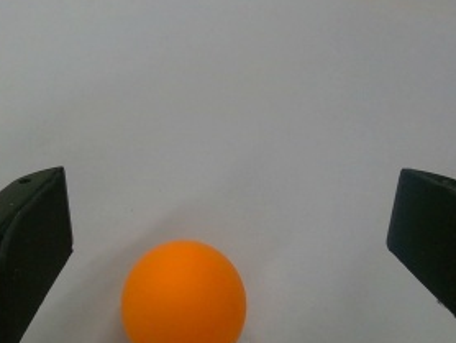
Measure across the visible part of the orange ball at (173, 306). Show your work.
True size ≈ 3.8 cm
Opposite edges: (122, 306), (246, 306)
Size in pixels = 246 − 122 = 124 px
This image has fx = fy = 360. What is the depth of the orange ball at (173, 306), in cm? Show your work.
Depth = focal length × true size ÷ size in pixels = 360 × 3.8 ÷ 124 = 11.0 cm
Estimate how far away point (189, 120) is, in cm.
18.3
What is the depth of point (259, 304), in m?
0.140
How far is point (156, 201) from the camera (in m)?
0.157
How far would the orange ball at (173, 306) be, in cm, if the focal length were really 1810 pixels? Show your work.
Depth = focal length × true size ÷ size in pixels = 1810 × 3.8 ÷ 124 = 55.5 cm
